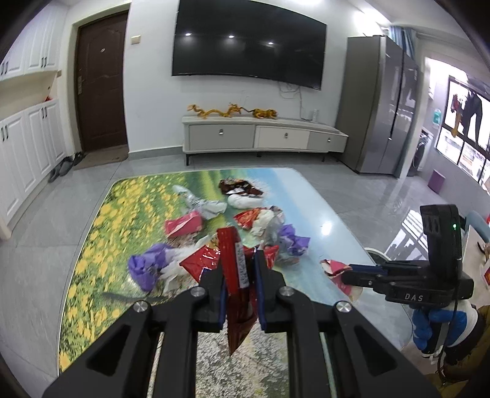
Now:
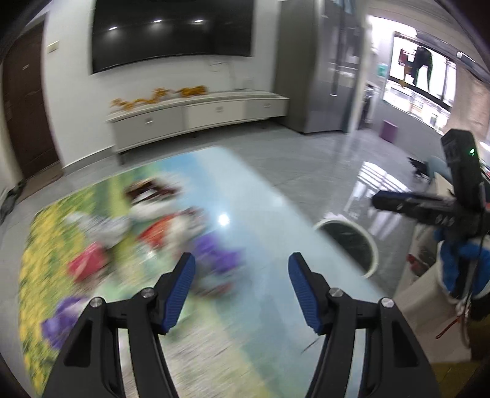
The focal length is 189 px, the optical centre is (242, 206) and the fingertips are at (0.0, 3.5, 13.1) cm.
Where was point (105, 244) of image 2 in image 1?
[204, 215]
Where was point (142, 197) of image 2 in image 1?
[236, 191]
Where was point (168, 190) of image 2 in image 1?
[256, 191]
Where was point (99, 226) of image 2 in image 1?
[201, 202]
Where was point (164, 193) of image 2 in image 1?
[250, 193]
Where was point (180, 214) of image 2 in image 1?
[266, 208]
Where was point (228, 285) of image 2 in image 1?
[296, 260]
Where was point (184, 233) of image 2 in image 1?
[270, 221]
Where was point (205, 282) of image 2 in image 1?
[280, 255]
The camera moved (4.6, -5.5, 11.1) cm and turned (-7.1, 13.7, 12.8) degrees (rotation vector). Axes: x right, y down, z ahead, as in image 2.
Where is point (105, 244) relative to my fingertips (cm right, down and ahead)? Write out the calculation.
In image 1: (204, 215)
Lens distortion: too large to triangulate
Estimated depth ≈ 21.6 cm
Right of the camera ≈ -19.8 cm
Down from the camera ≈ 5.5 cm
From the fingertips = (right, down, depth) - fingertips = (-19.8, 5.5, 21.6) - (0.0, 3.5, 13.1) = (-19.8, 2.0, 8.5) cm
If I closed now, would that point be between the fingertips? no
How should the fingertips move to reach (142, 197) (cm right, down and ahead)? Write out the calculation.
In image 1: (236, 191)
Lens distortion: too large to triangulate
Estimated depth ≈ 30.3 cm
Right of the camera ≈ -17.9 cm
Down from the camera ≈ -1.5 cm
From the fingertips = (right, down, depth) - fingertips = (-17.9, -1.5, 30.3) - (0.0, 3.5, 13.1) = (-17.9, -5.0, 17.2) cm
If I closed now, would that point be between the fingertips? no
